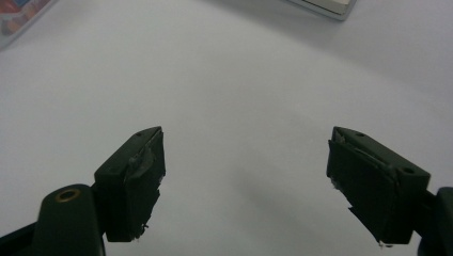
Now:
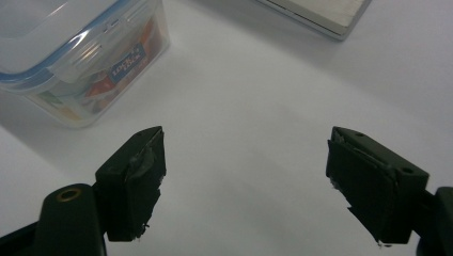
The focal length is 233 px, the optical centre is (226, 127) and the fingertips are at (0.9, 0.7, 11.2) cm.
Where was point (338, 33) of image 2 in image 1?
[337, 13]
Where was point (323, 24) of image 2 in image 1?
[321, 4]
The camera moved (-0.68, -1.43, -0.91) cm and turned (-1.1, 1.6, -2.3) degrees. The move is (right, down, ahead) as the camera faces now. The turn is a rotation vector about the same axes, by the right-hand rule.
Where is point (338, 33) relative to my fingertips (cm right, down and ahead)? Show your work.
Match in image 1: (337, 13)
Lens distortion: small
With the camera's turn undone = (337, 13) rotated by (1.1, -1.6, 2.3) degrees = (335, 13)
Shift in y = 13 − 33 = -20 px
Pixels from centre = 13 − 127 = -114 px
Depth = (focal length × move down − pixels from centre × move ahead) ÷ shift = (233 × (-1.43) − (-114) × (-0.91)) ÷ (-20) = (-333.19 − 103.74) ÷ (-20) = -436.93 ÷ (-20) = 21.8 cm
Right of the camera ≈ 10.6 cm
Down from the camera ≈ -9.0 cm
Offset = (right, down, depth) − fingertips = (10.6, -9.0, 21.8) − (0.9, 0.7, 11.2) = (9.7, -9.7, 10.6) cm
Between the fingers? no
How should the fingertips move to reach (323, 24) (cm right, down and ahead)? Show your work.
Match in image 1: (321, 4)
Lens distortion: small
With the camera's turn undone = (321, 4) rotated by (1.1, -1.6, 2.3) degrees = (319, 3)
Shift in y = 3 − 24 = -21 px
Pixels from centre = 3 − 127 = -124 px
Depth = (focal length × move down − pixels from centre × move ahead) ÷ shift = (233 × (-1.43) − (-124) × (-0.91)) ÷ (-21) = (-333.19 − 112.84) ÷ (-21) = -446.03 ÷ (-21) = 21.2 cm
Right of the camera = (x − centre x) × depth ÷ focal length = (323 − 226) × 21.2 ÷ 233 = 8.8 cm
Down from the camera = (y − centre y) × depth ÷ focal length = (24 − 127) × 21.2 ÷ 233 = -9.4 cm
Offset = (right, down, depth) − fingertips = (8.8, -9.4, 21.2) − (0.9, 0.7, 11.2) = (7.9, -10.1, 10.0) cm
Between the fingers? no
